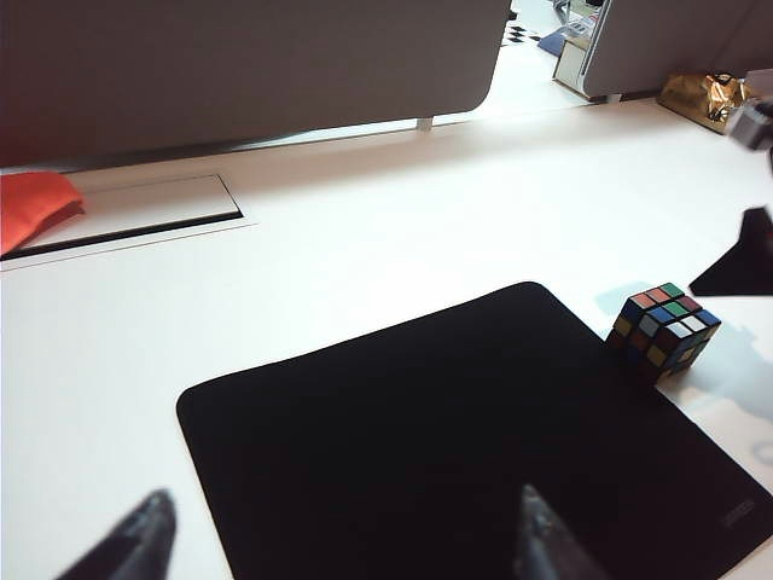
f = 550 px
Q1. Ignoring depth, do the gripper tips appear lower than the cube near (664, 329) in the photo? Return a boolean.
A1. true

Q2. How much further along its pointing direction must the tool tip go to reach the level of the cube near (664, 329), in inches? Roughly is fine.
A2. 13

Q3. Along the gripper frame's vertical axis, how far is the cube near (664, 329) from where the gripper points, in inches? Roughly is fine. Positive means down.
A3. 7

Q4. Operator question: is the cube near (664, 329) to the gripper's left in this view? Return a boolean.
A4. false

